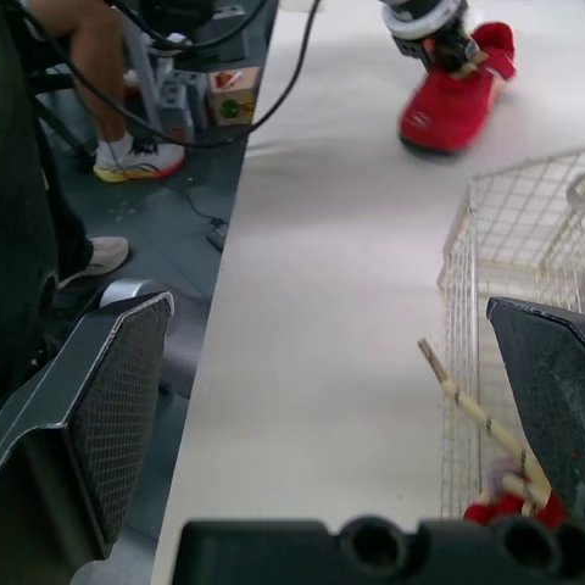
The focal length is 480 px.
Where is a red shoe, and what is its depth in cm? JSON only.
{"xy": [446, 115], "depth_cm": 40.6}
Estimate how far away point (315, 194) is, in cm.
40.5
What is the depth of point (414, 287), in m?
0.34
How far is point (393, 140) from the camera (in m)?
0.44
